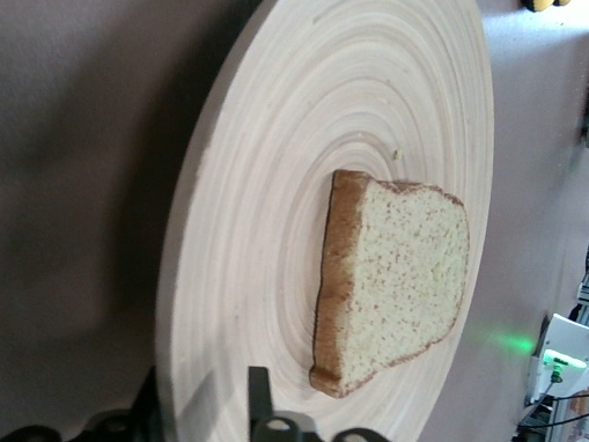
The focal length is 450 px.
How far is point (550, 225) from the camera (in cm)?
84.8
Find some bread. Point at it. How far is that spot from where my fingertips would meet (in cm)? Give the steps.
Where the fingertips would meet: pixel (209, 409), depth ≈ 16.4 cm
Bread: pixel (397, 241), depth ≈ 24.9 cm
Forward = object depth − fingertip depth = 24.9 − 16.4 = 8.5 cm
Right of the fingertips ≈ 9.9 cm
Down from the fingertips ≈ -6.1 cm
Total distance = √(forward² + right² + down²) = √(8.5² + 9.9² + (-6.1)²) = 14.4 cm
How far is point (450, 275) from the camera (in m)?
0.299
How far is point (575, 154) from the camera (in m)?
0.920
